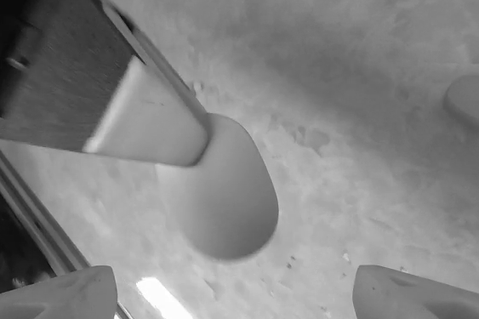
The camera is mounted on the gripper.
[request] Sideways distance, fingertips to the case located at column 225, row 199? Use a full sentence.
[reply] The horizontal offset in the image from the tool tip to the case located at column 225, row 199 is 0.004 meters left.
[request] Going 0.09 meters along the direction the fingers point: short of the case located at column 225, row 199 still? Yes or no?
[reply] no
